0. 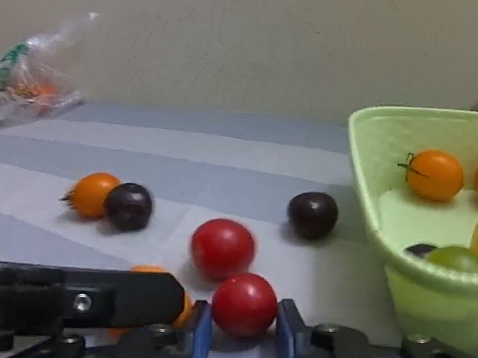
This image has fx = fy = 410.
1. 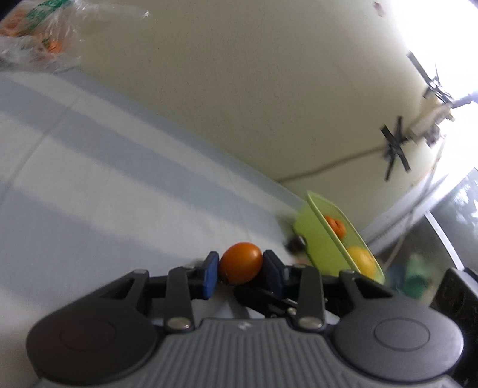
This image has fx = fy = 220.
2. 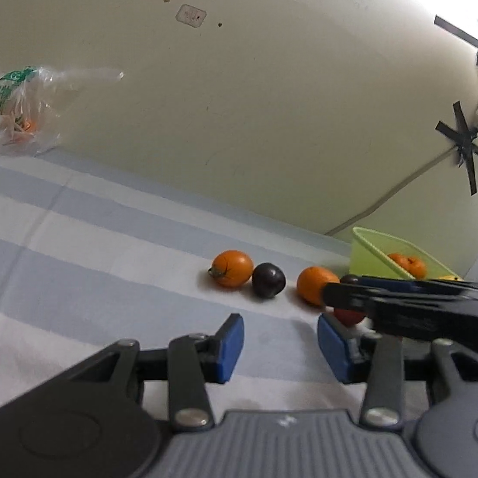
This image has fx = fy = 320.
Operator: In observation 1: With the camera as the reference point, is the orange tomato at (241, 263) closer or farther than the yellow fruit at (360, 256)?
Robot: closer
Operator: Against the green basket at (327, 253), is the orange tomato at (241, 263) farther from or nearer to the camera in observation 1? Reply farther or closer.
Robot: closer
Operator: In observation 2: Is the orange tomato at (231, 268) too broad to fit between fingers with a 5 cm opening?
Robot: no
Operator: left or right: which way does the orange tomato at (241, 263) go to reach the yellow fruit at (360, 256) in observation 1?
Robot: right
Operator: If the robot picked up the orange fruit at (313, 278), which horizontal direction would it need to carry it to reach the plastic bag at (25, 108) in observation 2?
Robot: left
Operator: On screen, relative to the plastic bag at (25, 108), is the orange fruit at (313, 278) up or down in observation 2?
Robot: down
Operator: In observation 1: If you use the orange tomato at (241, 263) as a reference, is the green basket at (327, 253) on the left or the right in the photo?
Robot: right
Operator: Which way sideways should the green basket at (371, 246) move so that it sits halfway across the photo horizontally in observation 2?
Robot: left
